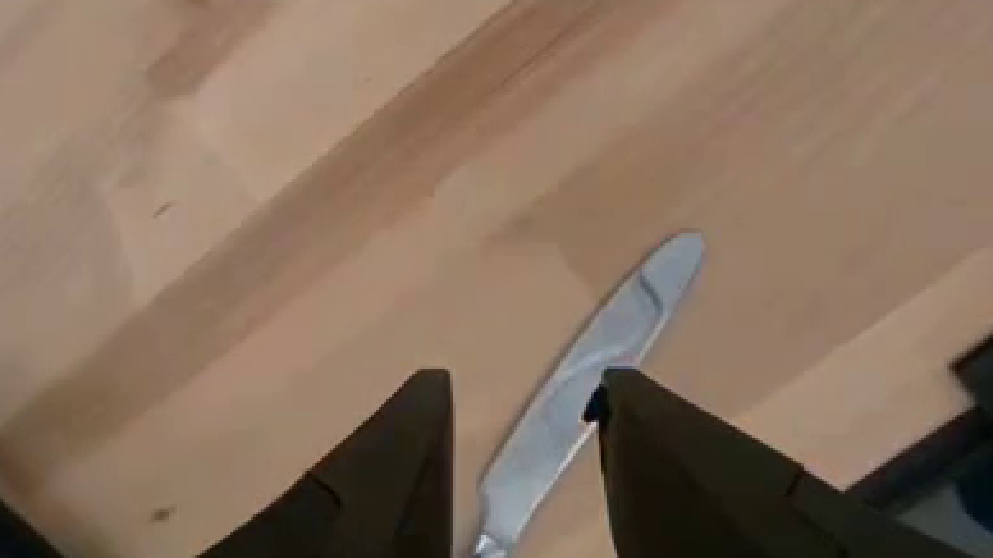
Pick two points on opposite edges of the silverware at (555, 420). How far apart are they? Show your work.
True size ≈ 2.0 cm
Edge pixels: (531, 405), (584, 440)
Apparent size = √((584 - 531)² + (440 - 405)²) = 64 px
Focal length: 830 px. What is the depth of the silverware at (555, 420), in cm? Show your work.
Depth = focal length × true size / apparent size = 830 × 2.0 / 64 = 25.9 cm
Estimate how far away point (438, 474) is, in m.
0.084
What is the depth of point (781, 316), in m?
0.245
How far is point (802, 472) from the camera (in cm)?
7.4
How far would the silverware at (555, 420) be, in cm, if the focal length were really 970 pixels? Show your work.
Depth = focal length × true size / apparent size = 970 × 2.0 / 64 = 30.3 cm
